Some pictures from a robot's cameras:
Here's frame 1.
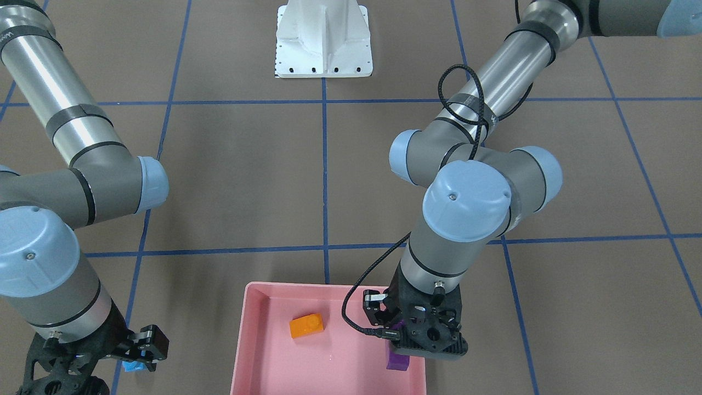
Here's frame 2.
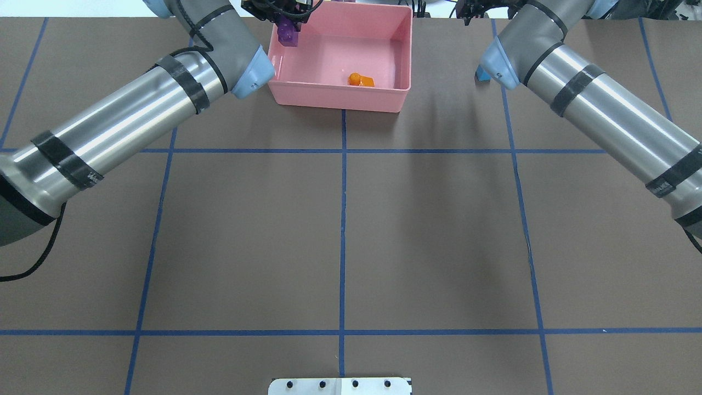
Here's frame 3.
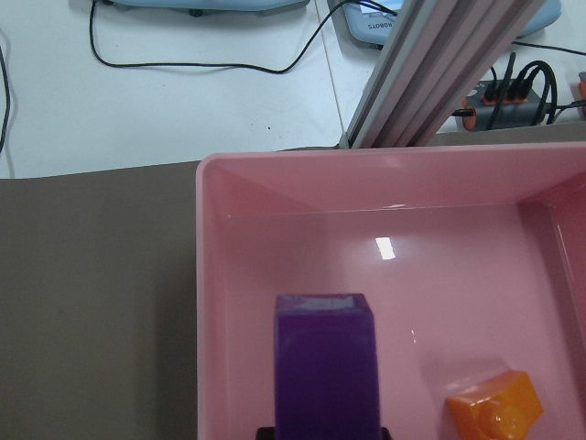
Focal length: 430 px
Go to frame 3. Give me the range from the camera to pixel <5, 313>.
about 0.328m
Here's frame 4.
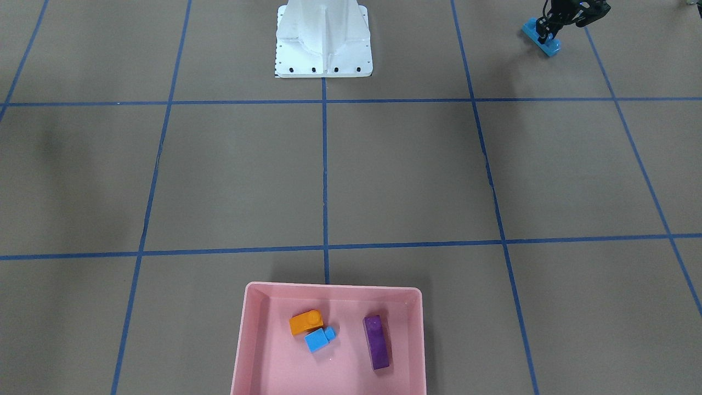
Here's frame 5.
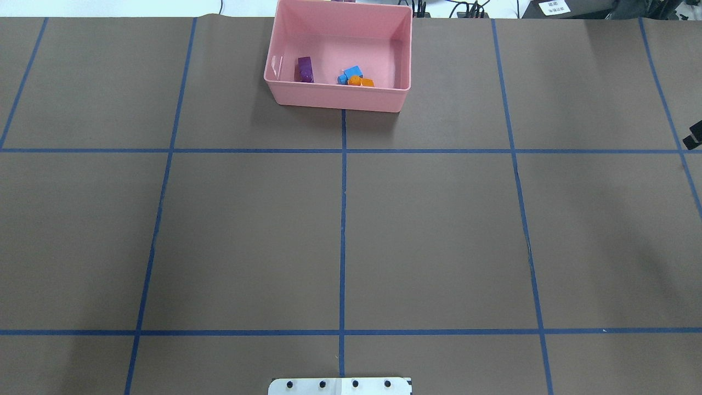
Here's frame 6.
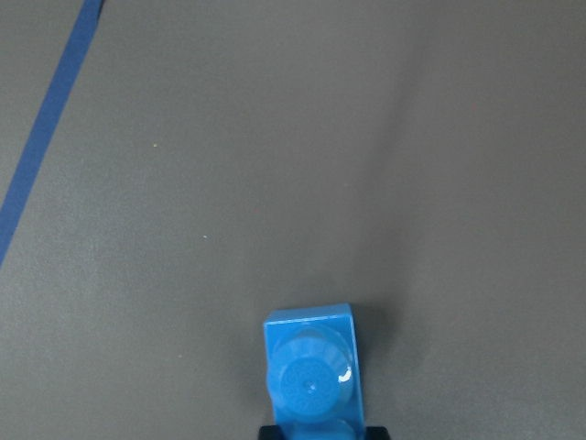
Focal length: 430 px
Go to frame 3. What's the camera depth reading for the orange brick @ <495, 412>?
about 0.296m
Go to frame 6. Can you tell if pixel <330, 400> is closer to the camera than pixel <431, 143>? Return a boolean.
true
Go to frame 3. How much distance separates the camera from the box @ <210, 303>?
about 0.265m
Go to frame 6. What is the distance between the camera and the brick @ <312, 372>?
about 0.131m
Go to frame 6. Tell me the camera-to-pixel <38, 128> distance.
about 0.182m
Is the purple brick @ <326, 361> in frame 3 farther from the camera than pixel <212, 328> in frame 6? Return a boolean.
false
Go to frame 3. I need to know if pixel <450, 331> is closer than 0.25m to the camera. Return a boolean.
false
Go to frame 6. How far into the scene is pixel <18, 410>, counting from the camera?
about 0.186m
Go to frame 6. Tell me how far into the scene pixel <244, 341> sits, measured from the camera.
about 0.173m
